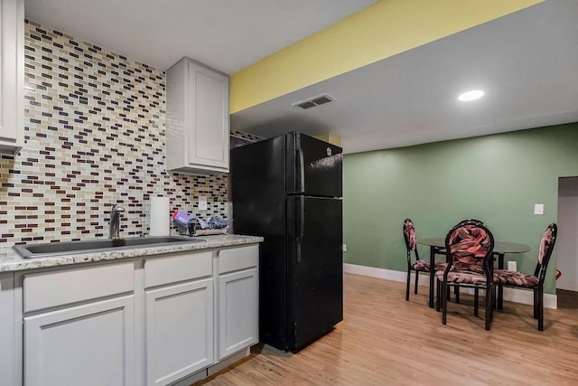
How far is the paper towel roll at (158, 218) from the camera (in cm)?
214.1
